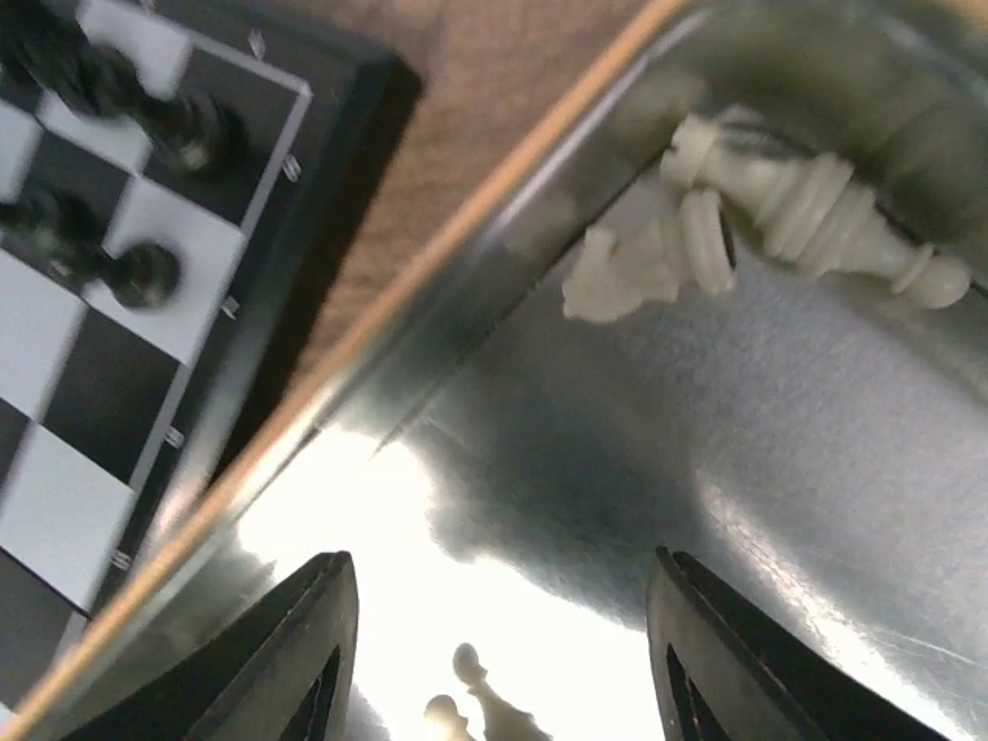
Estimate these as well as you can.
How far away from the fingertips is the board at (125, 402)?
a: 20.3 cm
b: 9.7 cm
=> b: 9.7 cm
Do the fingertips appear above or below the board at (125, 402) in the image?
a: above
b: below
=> b: below
